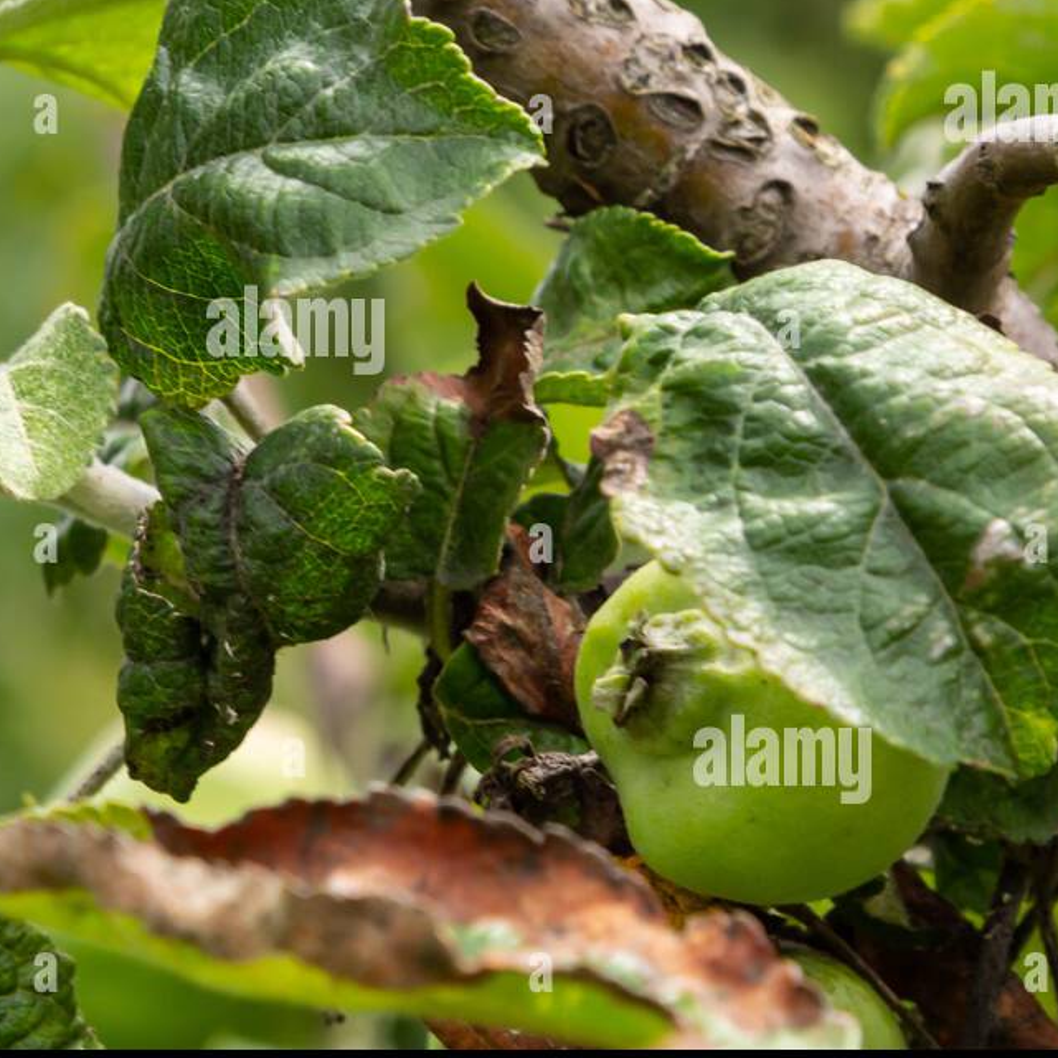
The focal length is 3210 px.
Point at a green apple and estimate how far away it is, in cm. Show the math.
Pixel: (736, 755)
Edge pixels: (586, 634), (882, 870)
Span in the image = √((882 − 586)² + (870 − 634)²) = 379 px
True span ≈ 3.8 cm
Depth = focal length × true span / span in the image = 3210 × 3.8 / 379 = 32.2 cm
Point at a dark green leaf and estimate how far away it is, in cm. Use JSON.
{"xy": [880, 505], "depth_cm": 31.7}
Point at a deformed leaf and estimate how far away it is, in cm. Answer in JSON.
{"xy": [388, 920], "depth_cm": 27.9}
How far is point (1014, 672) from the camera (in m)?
0.308
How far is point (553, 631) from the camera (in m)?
0.358
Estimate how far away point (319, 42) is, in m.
0.349
